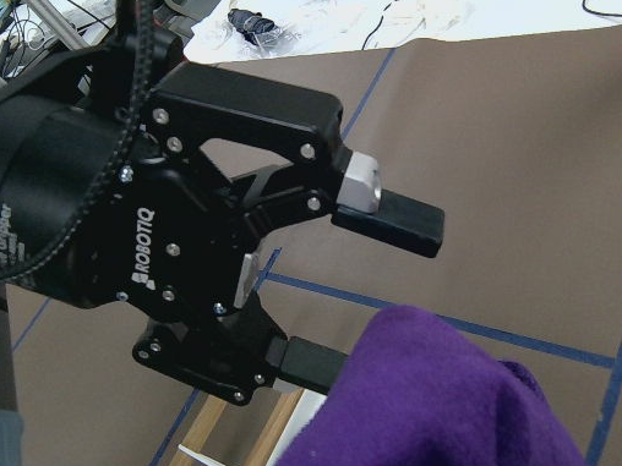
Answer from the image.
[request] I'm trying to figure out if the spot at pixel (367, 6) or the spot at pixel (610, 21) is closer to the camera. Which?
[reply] The spot at pixel (610, 21)
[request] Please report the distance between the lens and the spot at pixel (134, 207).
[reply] 0.213 meters
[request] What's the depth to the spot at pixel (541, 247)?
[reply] 0.537 meters
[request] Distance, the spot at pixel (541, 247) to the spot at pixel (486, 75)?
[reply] 0.276 meters
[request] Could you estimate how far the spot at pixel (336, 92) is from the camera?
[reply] 0.853 meters
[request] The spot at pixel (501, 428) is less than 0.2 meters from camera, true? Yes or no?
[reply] Yes
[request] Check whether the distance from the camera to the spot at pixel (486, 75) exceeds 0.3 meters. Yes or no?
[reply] Yes
